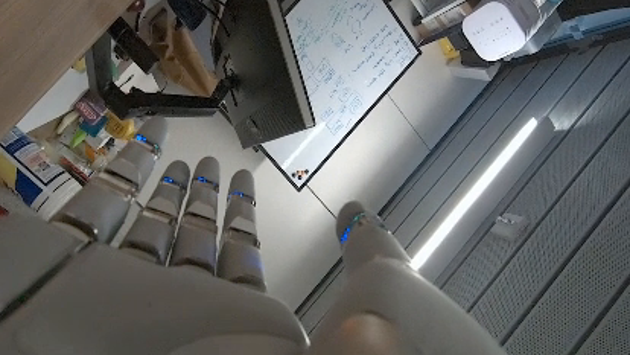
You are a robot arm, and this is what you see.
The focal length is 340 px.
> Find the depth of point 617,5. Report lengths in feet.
7.2
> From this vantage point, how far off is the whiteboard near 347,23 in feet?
7.1
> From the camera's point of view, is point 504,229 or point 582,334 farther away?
point 504,229
